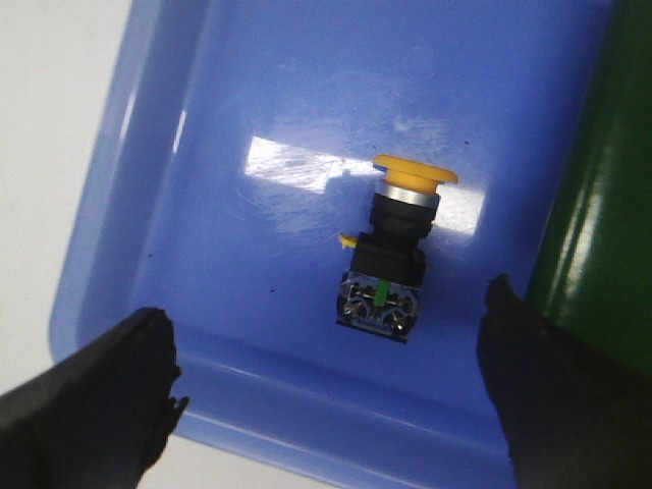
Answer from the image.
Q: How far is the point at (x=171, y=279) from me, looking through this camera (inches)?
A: 10.0 in
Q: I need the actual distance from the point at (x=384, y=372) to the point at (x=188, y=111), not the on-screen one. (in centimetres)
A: 16.2 cm
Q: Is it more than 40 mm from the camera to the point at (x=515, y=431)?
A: Yes
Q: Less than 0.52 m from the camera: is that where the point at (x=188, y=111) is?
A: Yes
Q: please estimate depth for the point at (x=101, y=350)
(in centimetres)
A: 8.6 cm
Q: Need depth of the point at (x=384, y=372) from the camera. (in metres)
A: 0.247 m
